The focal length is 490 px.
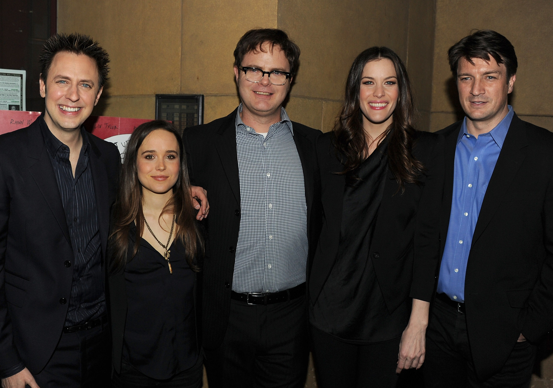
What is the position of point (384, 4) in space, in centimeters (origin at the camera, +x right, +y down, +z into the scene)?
(85, -149, 388)

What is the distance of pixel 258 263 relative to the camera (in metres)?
2.52

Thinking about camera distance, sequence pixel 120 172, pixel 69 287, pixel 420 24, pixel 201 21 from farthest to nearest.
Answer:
pixel 420 24, pixel 201 21, pixel 120 172, pixel 69 287

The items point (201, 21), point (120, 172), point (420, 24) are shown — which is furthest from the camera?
point (420, 24)

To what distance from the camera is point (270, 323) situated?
2.53 m

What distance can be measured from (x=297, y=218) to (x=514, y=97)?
2665 mm

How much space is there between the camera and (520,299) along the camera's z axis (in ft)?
7.50

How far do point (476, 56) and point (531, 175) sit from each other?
24.4 inches

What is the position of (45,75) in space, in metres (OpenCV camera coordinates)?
(-1.09, -0.56, 2.28)

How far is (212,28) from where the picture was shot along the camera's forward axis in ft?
10.0

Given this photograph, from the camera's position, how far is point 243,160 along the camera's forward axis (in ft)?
8.53

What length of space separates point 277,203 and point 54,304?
1.17 meters

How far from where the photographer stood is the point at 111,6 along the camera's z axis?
351 cm

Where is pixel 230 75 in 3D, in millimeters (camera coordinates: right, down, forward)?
(-281, -726, 3010)

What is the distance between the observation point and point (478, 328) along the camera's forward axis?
2275 mm

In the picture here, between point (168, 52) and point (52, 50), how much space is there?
42.0 inches

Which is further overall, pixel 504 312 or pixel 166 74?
pixel 166 74

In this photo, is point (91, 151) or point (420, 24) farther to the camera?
point (420, 24)

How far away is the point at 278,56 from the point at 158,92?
3.57 ft

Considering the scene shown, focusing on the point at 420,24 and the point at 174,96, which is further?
the point at 420,24

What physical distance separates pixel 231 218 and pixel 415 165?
3.12ft

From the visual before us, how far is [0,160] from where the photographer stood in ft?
6.72

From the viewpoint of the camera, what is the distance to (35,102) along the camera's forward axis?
3707mm
